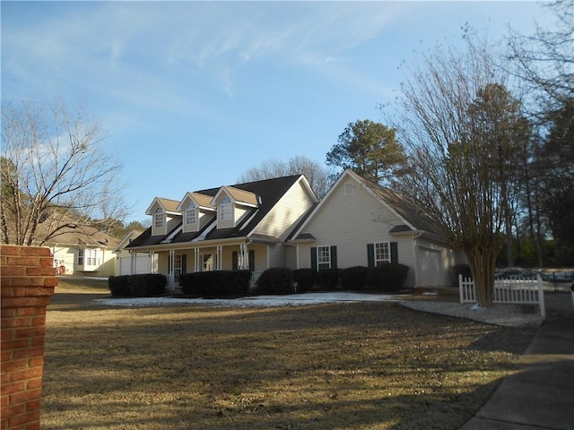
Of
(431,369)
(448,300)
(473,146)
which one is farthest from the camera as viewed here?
(448,300)

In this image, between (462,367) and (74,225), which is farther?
(74,225)

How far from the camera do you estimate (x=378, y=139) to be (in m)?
41.2

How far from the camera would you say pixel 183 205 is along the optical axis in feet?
93.8

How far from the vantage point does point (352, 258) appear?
2355 centimetres

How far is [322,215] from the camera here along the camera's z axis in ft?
81.6

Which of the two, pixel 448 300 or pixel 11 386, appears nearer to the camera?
pixel 11 386

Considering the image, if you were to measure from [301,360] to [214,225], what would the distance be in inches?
817

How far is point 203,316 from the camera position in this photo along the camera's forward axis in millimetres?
13516

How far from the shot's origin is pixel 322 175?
1903 inches

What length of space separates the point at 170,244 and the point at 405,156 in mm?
17173

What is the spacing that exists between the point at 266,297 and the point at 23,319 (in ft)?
55.7

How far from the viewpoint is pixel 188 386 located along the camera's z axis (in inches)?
235

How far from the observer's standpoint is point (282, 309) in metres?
14.5

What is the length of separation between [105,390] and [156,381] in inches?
26.5

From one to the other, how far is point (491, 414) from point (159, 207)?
88.5 feet

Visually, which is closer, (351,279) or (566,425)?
(566,425)

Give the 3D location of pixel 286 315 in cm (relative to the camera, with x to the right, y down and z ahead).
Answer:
(-1, 283, 1281)

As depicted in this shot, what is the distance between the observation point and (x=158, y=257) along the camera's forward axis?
31594mm

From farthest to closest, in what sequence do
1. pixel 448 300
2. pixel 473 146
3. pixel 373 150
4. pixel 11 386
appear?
pixel 373 150 → pixel 448 300 → pixel 473 146 → pixel 11 386

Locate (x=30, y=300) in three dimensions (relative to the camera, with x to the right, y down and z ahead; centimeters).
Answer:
(-180, 60, 321)

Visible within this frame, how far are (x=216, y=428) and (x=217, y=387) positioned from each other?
4.92 ft

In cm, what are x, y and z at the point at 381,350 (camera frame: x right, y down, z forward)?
(167, 239, 805)
